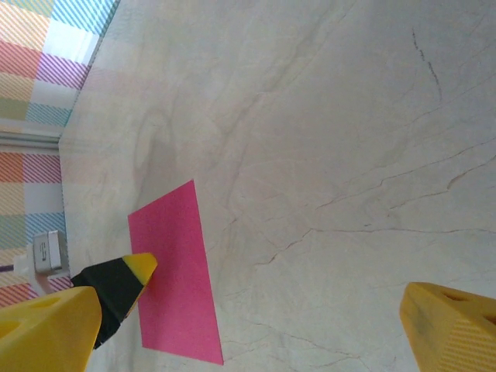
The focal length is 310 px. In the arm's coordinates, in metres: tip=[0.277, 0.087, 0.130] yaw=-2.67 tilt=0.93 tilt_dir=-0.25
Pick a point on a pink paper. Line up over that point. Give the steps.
Pink paper: at (178, 322)
Spot straight below the gripper: (397, 259)
Gap right in the picture ≈ -0.254 m
Gap up in the picture ≈ -0.096 m
Picture right, in the arm's axes = (cos(yaw), sin(yaw)) = (cos(-2.67), sin(-2.67)) = (-0.891, -0.454)
Picture up, in the arm's axes = (-sin(yaw), cos(yaw)) = (0.454, -0.891)
Move = gap right × picture right + gap up × picture up = -0.254 × (-0.891, -0.454) + (-0.096) × (0.454, -0.891) = (0.183, 0.201) m
New position = tip + move = (0.277, 0.087) + (0.183, 0.201) = (0.460, 0.288) m
Length of the move = √(0.183² + 0.201²) = 0.272 m
Lined up before the move (within 0.02 m)? 0.272 ≥ 0.02, so no
